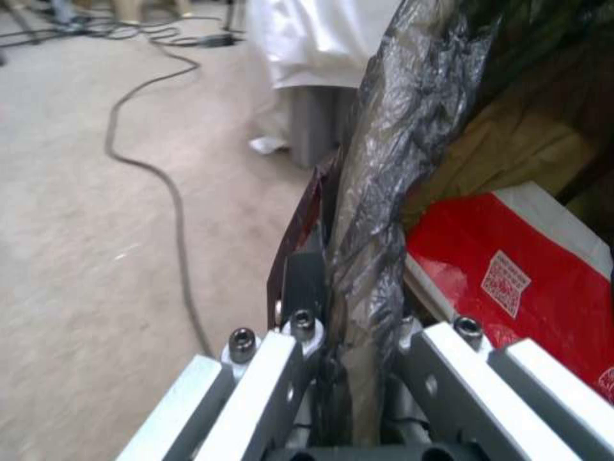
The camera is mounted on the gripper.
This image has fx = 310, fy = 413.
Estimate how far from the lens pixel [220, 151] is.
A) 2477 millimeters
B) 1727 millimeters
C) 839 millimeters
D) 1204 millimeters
C
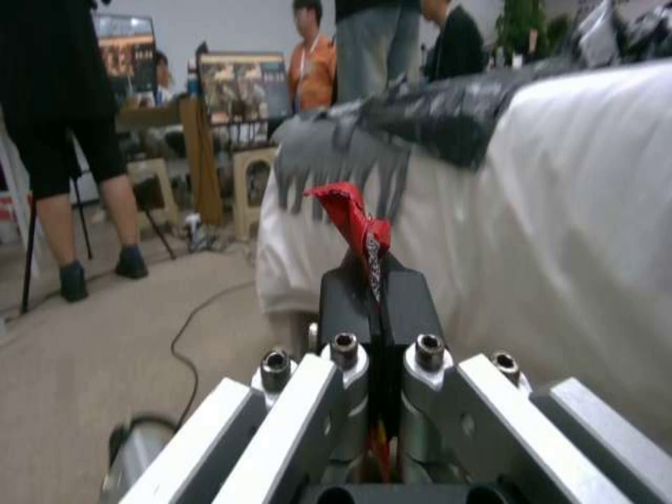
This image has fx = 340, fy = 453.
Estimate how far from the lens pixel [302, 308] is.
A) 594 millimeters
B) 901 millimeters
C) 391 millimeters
B
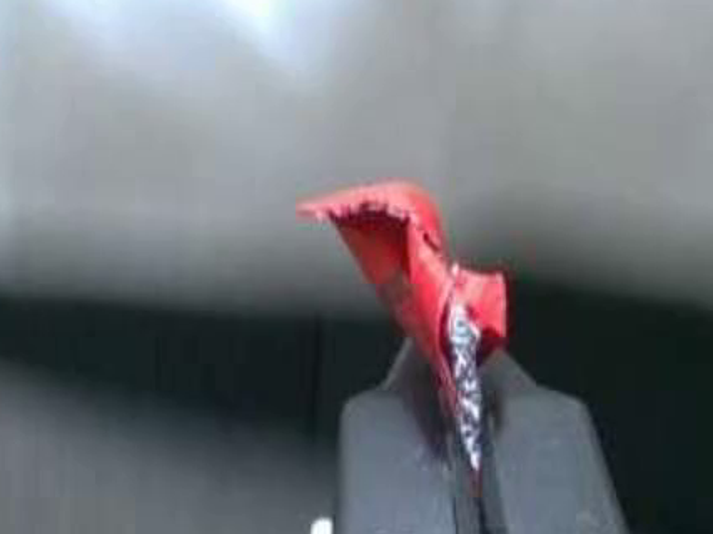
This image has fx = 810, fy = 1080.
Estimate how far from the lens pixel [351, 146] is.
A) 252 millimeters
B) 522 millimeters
A
